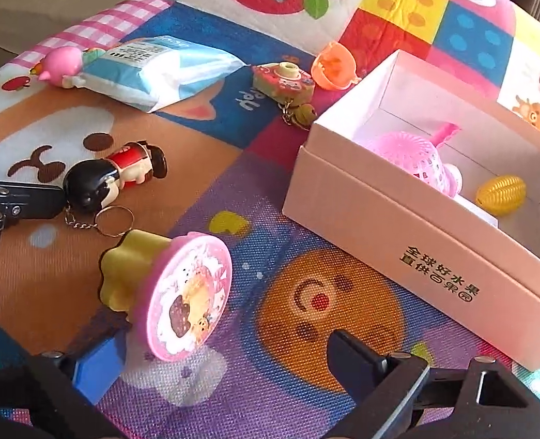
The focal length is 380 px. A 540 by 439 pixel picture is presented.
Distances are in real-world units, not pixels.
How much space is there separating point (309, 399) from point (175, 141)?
197 mm

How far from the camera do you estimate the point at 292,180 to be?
21.8 centimetres

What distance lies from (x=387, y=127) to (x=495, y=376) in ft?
0.968

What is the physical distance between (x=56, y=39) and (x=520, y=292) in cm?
47.9

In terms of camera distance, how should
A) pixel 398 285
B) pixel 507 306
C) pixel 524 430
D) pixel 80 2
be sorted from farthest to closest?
pixel 80 2 → pixel 398 285 → pixel 507 306 → pixel 524 430

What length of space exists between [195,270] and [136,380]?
0.059 meters

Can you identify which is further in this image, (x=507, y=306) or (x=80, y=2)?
(x=80, y=2)

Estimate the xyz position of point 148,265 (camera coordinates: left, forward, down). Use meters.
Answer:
(0.047, 0.143, 0.017)

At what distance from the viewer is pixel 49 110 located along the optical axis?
0.906 feet

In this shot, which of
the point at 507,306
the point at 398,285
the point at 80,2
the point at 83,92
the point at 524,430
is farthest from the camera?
the point at 80,2

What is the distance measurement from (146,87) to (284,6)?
24.8 centimetres

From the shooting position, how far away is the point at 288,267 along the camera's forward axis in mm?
215

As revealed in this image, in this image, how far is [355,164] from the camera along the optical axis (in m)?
0.191

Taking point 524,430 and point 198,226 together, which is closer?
point 524,430

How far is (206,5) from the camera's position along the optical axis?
1.361 ft

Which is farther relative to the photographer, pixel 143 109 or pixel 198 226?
pixel 143 109

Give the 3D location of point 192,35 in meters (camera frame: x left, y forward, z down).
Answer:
(0.081, 0.391, -0.206)

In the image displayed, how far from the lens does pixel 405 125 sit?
0.351m

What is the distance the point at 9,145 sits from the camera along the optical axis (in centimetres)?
24.0

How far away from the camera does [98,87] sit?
267mm

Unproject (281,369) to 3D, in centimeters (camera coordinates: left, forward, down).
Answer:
(-0.7, 17.3, 7.0)

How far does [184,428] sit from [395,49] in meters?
0.427

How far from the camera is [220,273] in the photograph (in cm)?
16.6
